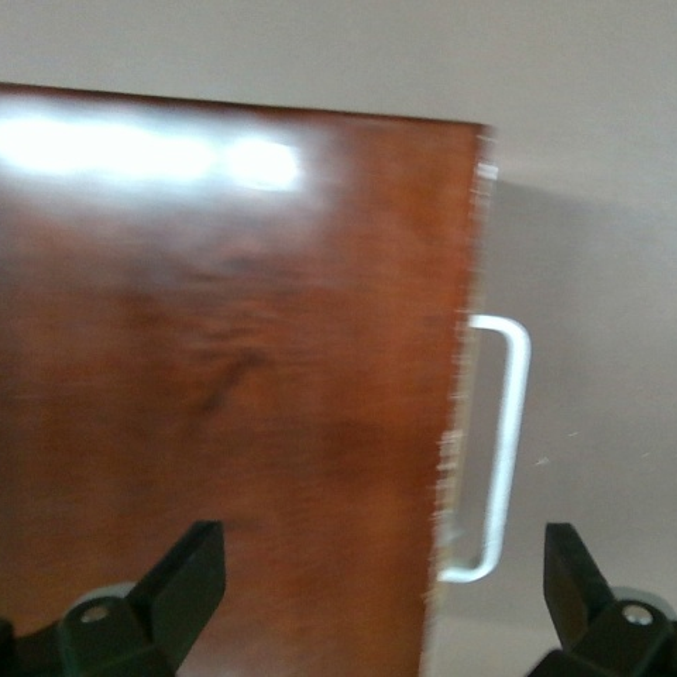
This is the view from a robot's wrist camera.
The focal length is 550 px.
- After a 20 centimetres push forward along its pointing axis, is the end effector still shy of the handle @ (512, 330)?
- Yes.
